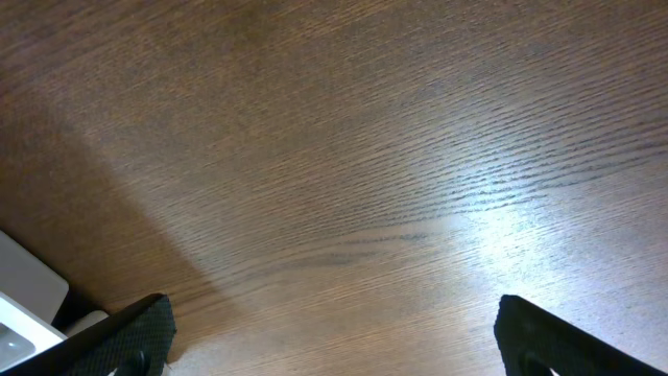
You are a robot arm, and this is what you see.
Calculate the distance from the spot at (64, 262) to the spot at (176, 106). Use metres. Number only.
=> 0.143
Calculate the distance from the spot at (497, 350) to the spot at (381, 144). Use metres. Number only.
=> 0.206
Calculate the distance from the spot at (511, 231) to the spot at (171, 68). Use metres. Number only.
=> 0.221
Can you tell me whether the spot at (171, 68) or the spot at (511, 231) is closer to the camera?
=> spot at (171, 68)
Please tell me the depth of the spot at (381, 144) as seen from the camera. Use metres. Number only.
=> 0.189
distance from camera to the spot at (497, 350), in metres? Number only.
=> 0.272
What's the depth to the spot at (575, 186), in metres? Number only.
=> 0.203
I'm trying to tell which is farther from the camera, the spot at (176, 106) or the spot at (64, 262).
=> spot at (64, 262)
